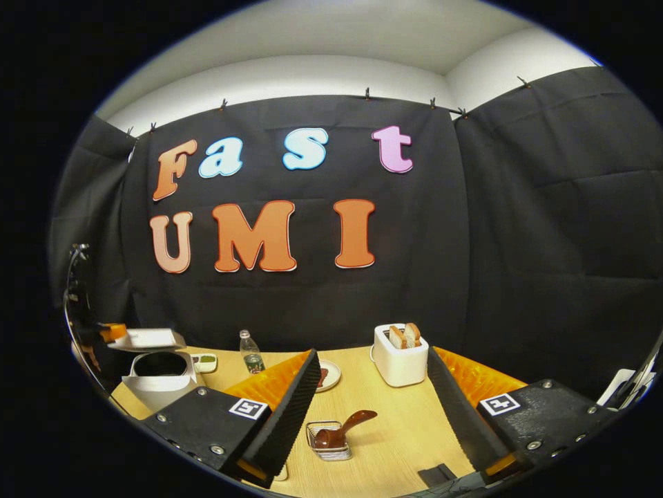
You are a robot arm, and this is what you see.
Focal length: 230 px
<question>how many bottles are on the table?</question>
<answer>Just one</answer>
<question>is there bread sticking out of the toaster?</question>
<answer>Yes, there is</answer>
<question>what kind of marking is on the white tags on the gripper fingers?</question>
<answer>Black-and-white square marker pattern</answer>
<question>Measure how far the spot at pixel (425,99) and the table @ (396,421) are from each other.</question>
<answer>215.3 cm.</answer>
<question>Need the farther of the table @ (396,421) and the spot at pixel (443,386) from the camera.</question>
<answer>The table @ (396,421).</answer>
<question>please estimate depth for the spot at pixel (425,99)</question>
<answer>129.7 cm.</answer>
